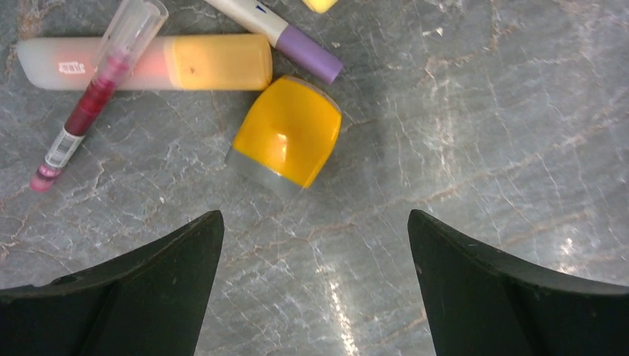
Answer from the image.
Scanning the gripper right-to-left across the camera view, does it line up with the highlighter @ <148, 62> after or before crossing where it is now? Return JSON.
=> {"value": "after"}
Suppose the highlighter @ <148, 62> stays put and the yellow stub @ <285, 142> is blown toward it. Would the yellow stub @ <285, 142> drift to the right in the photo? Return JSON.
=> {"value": "no"}
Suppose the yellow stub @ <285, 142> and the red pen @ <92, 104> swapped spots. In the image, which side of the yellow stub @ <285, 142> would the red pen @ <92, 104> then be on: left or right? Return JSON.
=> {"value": "right"}
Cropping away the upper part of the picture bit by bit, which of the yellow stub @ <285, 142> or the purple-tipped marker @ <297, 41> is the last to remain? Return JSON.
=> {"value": "the yellow stub"}
